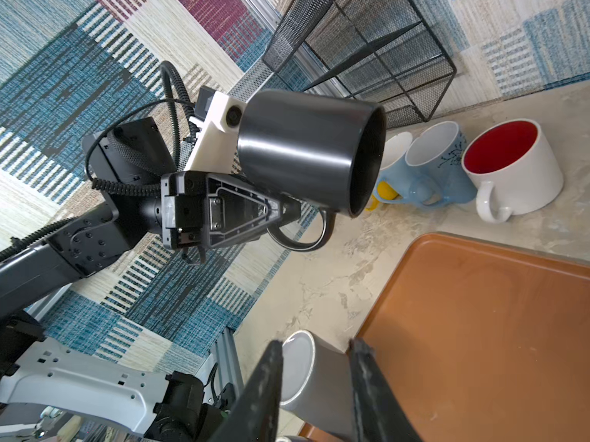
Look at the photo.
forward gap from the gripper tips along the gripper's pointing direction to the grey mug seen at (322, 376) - 10.9 cm
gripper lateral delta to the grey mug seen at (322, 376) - 0.9 cm right
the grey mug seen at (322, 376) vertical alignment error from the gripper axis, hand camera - 18.5 cm down
